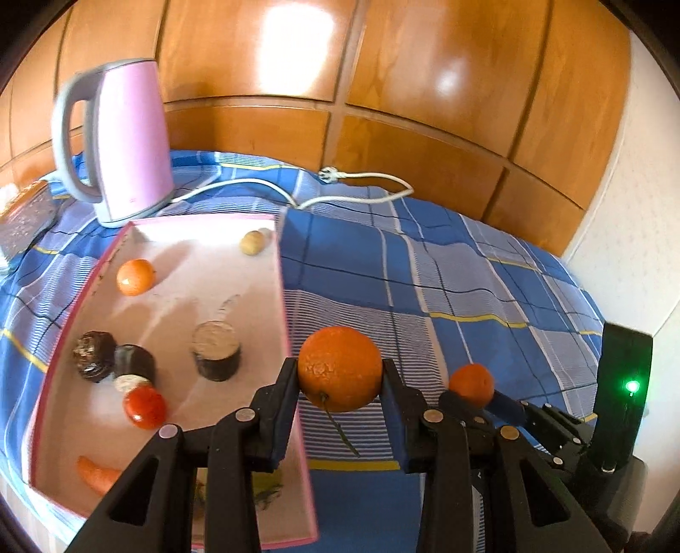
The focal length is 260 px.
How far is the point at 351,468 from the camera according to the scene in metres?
0.140

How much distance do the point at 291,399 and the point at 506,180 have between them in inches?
24.72

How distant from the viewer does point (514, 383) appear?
0.214 m

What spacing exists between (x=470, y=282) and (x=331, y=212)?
0.737 feet

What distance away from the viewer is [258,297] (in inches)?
8.96

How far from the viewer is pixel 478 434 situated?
70 mm

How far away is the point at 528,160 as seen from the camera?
1.371 feet

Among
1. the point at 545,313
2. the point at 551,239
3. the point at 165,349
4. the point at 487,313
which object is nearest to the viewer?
the point at 165,349

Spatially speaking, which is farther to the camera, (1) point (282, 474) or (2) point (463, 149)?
(2) point (463, 149)

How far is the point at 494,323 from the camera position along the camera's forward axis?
10.92 inches

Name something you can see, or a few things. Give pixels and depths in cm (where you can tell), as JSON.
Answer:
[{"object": "carrot", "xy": [96, 473]}, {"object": "pink kettle", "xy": [123, 141]}, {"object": "orange", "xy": [338, 368], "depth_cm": 10.3}, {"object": "pale round fruit", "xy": [253, 243], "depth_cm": 25.7}, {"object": "pink tray", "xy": [277, 297]}, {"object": "tomato", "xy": [145, 407], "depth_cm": 11.4}]

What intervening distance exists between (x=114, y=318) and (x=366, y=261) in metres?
0.281

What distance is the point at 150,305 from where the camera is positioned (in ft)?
0.630

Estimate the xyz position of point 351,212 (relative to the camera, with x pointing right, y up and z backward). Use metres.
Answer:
(0.022, 0.130, -0.391)

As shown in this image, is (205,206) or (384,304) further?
(205,206)

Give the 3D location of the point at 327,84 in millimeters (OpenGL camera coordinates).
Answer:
(-17, 376, -350)

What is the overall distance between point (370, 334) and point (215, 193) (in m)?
0.313

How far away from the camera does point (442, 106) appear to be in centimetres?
37.0
